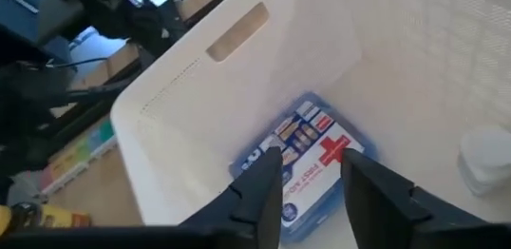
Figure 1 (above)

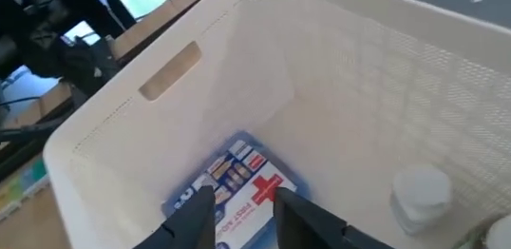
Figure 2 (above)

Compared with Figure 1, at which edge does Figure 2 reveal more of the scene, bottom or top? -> Top
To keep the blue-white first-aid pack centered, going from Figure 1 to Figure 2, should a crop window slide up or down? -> Down
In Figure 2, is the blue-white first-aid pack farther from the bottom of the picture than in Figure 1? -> No
